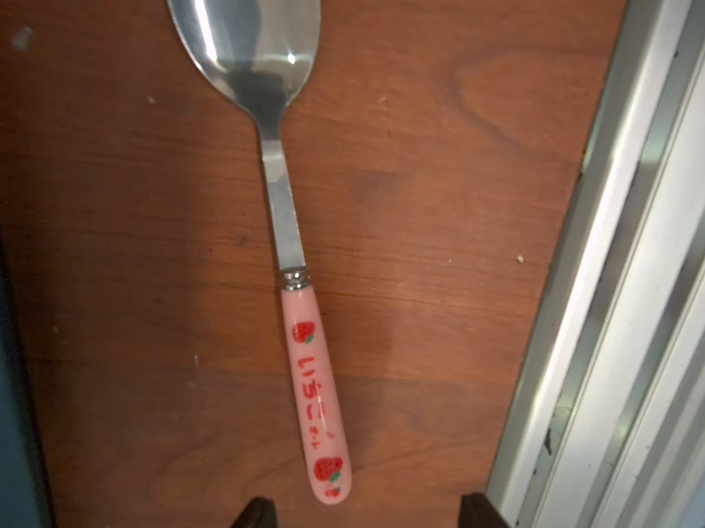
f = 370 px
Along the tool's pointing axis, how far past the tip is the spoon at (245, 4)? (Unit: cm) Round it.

5 cm

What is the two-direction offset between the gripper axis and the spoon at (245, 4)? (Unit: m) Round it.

left by 0.03 m, then up by 0.11 m

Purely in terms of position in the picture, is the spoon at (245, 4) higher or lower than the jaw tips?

higher

